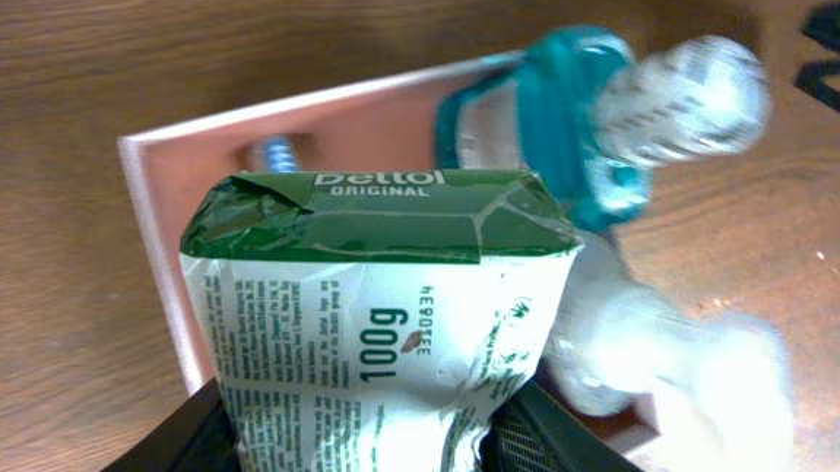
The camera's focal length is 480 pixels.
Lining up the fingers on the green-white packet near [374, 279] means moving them 0 cm right and 4 cm up.
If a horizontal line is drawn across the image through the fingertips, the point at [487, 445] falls below it.
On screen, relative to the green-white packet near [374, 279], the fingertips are lower.
